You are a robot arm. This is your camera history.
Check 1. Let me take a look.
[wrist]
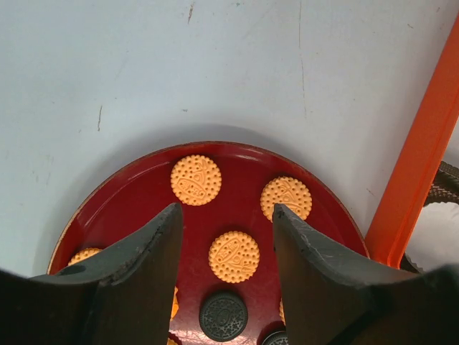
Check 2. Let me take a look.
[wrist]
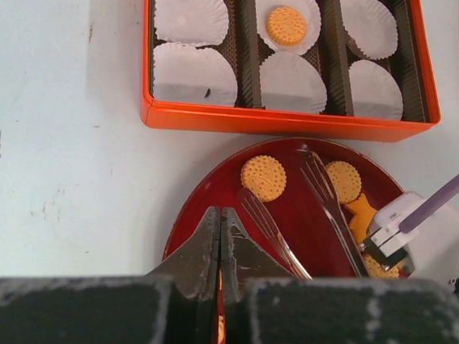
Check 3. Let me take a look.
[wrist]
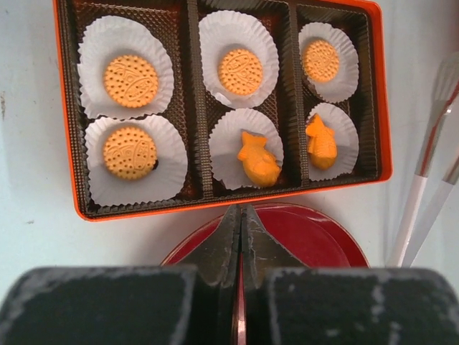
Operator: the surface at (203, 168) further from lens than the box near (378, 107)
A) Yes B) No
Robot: B) No
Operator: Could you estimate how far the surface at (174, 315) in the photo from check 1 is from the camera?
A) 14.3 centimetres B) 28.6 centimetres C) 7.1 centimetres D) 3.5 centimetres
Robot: B) 28.6 centimetres
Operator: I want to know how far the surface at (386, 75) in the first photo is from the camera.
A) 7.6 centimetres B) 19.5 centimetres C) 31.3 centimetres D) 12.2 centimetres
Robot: C) 31.3 centimetres
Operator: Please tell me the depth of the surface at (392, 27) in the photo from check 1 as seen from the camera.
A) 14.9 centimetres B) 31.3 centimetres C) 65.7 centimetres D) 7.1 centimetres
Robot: B) 31.3 centimetres
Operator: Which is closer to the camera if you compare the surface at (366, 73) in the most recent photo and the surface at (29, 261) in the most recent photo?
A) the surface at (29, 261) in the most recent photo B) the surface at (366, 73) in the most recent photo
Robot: A) the surface at (29, 261) in the most recent photo
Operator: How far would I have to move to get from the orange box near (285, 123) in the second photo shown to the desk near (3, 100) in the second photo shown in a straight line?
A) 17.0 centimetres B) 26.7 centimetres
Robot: B) 26.7 centimetres
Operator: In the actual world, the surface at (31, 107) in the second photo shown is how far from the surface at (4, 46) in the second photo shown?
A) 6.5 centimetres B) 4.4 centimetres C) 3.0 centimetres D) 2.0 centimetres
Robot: A) 6.5 centimetres
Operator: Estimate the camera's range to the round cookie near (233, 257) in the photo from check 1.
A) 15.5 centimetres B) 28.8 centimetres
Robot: B) 28.8 centimetres
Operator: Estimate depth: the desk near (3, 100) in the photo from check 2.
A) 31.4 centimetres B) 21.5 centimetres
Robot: A) 31.4 centimetres
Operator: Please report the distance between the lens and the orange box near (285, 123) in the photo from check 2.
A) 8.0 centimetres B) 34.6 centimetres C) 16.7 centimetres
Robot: B) 34.6 centimetres
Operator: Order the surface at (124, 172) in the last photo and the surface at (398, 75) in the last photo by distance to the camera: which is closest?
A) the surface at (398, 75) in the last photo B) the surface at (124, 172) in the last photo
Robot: B) the surface at (124, 172) in the last photo
